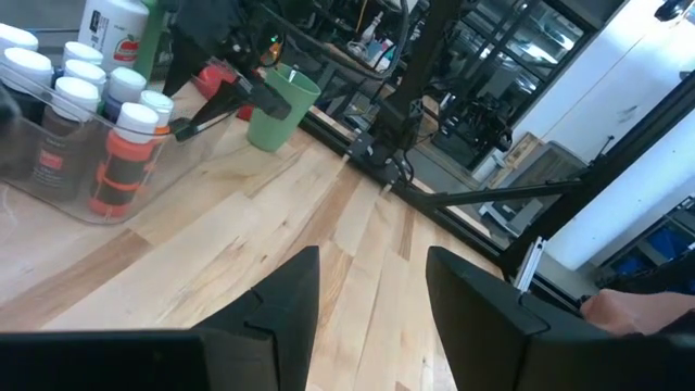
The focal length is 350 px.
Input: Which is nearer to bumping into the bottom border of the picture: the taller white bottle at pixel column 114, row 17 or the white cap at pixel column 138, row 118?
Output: the white cap
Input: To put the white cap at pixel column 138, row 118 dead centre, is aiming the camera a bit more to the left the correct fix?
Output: yes
